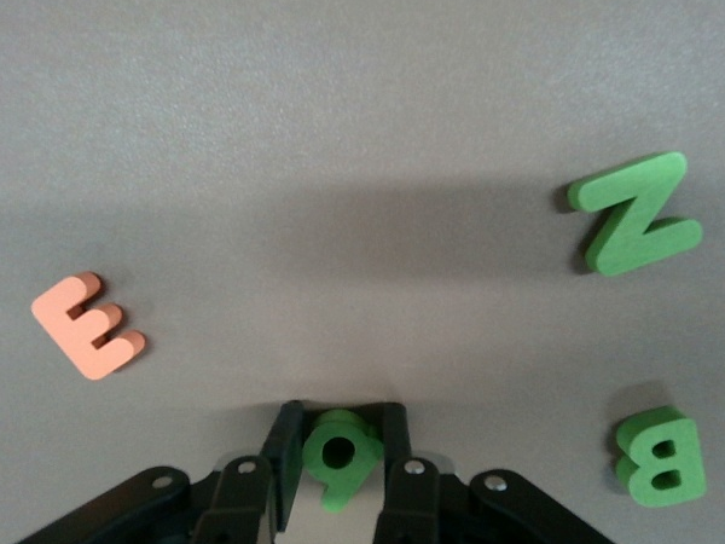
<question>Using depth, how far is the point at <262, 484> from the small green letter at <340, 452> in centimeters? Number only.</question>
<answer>5.4</answer>
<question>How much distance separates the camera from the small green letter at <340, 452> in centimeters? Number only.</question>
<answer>16.2</answer>
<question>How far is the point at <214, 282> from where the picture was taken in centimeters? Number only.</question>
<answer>15.0</answer>
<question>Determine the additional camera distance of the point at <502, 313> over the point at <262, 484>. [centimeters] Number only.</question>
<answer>3.8</answer>
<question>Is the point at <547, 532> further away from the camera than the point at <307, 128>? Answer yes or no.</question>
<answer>No.</answer>
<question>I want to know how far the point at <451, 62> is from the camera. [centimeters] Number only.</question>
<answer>13.3</answer>
